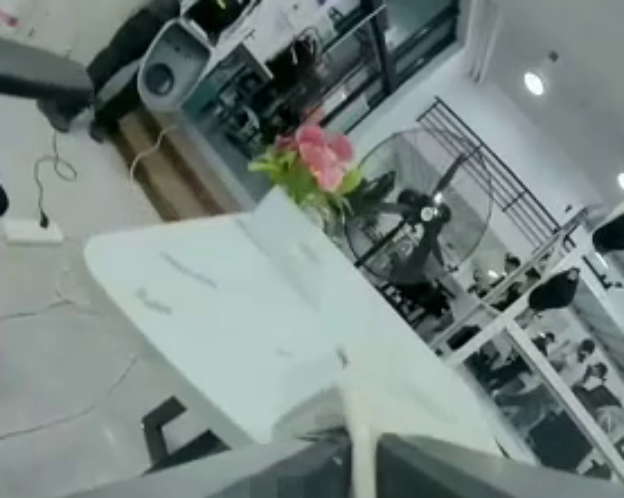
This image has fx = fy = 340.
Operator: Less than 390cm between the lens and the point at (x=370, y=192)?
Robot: yep
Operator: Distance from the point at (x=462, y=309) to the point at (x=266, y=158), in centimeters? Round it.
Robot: Around 261cm, point to point.
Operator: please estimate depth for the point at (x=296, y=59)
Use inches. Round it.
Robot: Approximately 145in.
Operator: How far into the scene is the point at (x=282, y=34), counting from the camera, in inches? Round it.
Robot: The camera is 135in from the point at (x=282, y=34).
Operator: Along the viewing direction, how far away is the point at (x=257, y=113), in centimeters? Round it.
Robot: Somewhere near 408cm.
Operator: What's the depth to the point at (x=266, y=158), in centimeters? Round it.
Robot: About 39cm from the camera.
